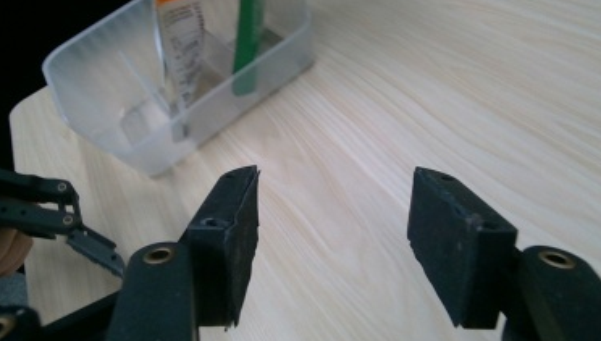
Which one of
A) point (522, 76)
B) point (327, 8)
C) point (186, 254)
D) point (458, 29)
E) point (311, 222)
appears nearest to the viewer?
point (186, 254)

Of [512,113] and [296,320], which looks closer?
[296,320]

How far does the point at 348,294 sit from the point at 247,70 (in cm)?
20.6

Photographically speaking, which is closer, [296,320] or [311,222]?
[296,320]

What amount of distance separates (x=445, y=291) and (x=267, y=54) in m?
0.28

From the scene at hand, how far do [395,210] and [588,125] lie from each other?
0.15 meters

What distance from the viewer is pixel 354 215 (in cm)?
26.5

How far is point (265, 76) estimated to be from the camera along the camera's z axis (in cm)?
33.7

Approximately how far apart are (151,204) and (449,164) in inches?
10.29

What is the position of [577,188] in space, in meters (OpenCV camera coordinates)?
(0.185, 0.012, 0.233)

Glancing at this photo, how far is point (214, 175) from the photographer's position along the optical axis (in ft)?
1.06

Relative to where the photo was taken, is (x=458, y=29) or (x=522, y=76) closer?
(x=522, y=76)

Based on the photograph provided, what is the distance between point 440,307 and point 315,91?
22.2cm

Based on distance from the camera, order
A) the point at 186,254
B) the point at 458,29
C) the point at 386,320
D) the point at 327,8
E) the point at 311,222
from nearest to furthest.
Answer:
the point at 186,254, the point at 386,320, the point at 311,222, the point at 458,29, the point at 327,8

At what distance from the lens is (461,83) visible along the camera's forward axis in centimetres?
30.8

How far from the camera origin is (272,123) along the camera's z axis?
34.1 centimetres

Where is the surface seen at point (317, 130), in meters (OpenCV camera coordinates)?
(0.015, -0.037, 0.321)

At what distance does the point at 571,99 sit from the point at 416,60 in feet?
0.43

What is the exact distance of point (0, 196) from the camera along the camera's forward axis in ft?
0.70

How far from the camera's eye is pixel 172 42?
0.952 ft

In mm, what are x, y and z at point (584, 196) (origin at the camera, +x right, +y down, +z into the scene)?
(187, 17, 230)

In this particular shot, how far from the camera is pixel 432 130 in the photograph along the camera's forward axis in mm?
289

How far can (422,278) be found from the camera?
0.23 m
